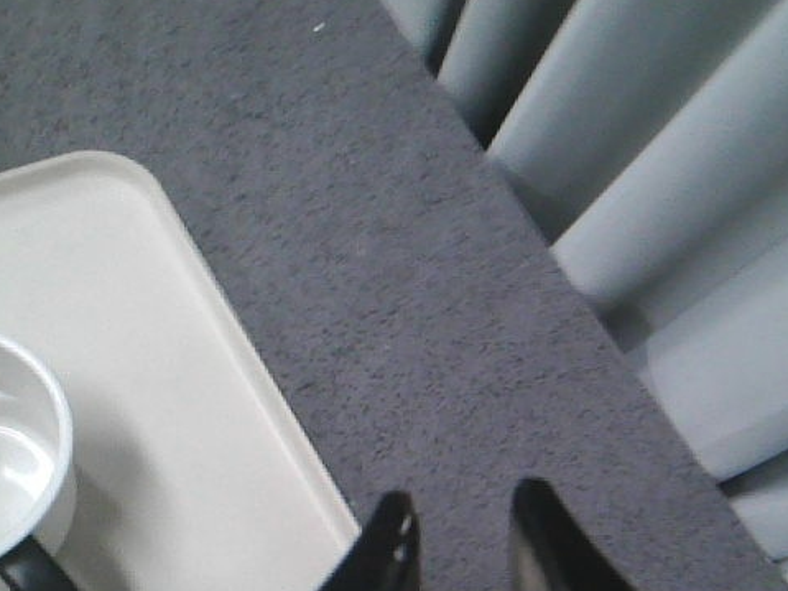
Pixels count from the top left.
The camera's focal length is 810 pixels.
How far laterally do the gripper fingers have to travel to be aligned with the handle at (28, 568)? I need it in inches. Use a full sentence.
The left-right offset of the handle at (28, 568) with respect to the end effector is 6 inches left.
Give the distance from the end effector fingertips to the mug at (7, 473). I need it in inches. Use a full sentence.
The distance separating the mug at (7, 473) from the fingertips is 12 inches.
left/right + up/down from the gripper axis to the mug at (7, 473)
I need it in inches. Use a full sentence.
The sideways and vertical offset from the gripper's axis to the mug at (7, 473) is 8 inches left and 4 inches down.
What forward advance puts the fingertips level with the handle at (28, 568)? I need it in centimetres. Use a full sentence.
Along the tool axis, the handle at (28, 568) sits beyond the tool tip by 14 centimetres.
